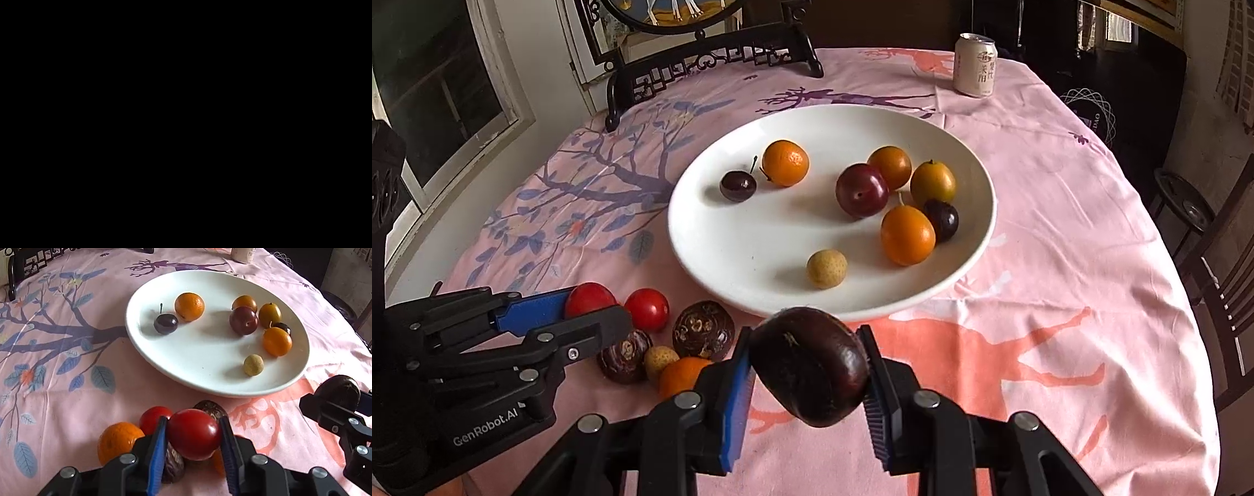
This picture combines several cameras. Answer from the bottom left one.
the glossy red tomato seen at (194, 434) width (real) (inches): 1.2
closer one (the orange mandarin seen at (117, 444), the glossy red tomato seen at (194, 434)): glossy red tomato
